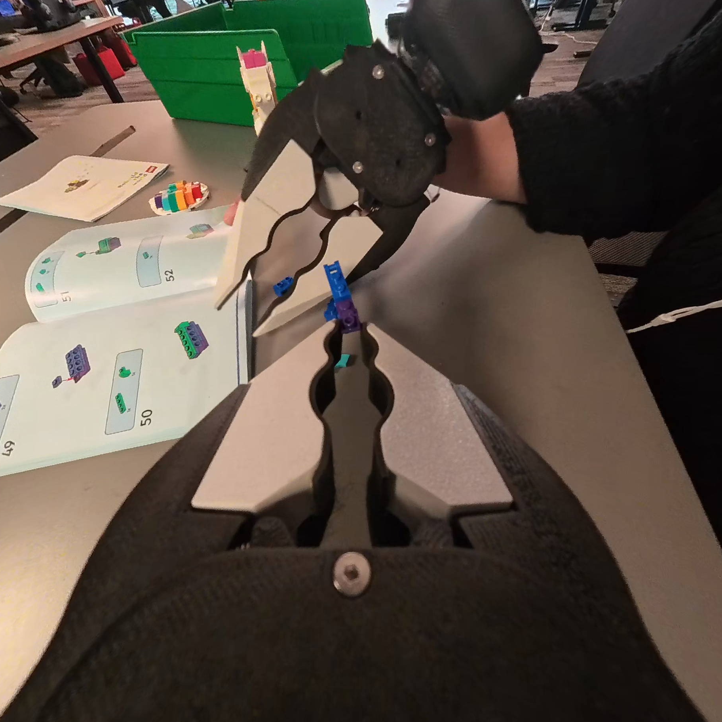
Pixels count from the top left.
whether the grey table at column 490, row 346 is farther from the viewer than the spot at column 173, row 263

no

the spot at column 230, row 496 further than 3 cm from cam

yes

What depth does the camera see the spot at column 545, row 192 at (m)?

approx. 0.263 m

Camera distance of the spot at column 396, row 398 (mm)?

approx. 91 mm

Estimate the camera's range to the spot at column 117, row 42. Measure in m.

approx. 4.005 m

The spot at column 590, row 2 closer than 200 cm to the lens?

no

